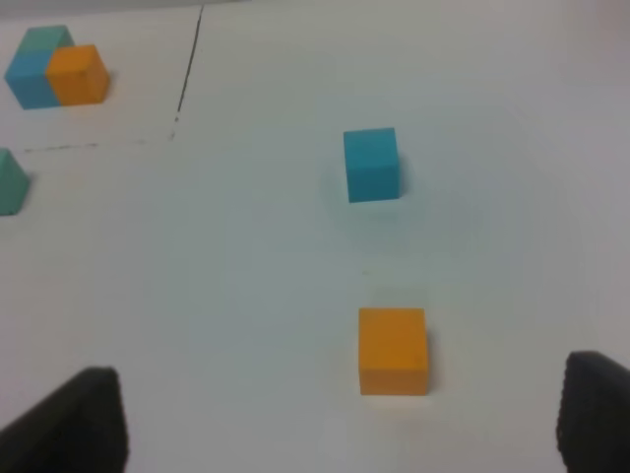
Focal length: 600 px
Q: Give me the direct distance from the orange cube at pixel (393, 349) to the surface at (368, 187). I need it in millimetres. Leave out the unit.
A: 152
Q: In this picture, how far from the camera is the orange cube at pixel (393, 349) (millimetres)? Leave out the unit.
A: 347
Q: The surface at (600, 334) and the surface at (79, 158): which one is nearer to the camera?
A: surface at (600, 334)
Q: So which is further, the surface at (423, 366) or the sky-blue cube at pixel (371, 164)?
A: sky-blue cube at pixel (371, 164)
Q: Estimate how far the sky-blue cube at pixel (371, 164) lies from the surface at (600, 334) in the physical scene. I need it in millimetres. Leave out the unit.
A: 191
